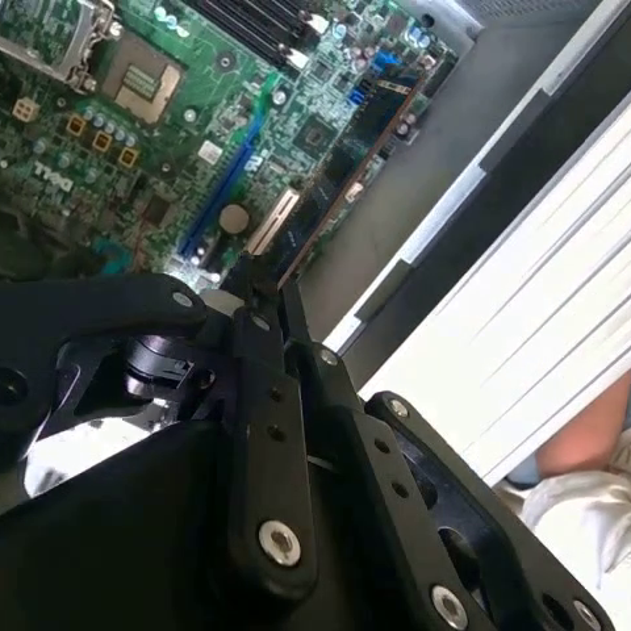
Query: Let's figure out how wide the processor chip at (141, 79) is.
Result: roughly 1.6 in
